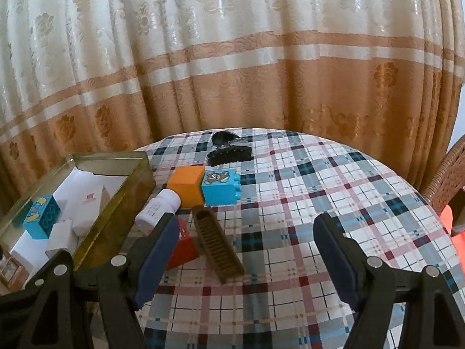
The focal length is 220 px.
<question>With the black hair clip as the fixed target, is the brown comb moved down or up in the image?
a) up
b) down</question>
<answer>a)</answer>
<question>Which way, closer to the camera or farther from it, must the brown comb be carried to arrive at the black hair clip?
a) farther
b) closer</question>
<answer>a)</answer>
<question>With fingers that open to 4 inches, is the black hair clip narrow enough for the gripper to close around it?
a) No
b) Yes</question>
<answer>b)</answer>
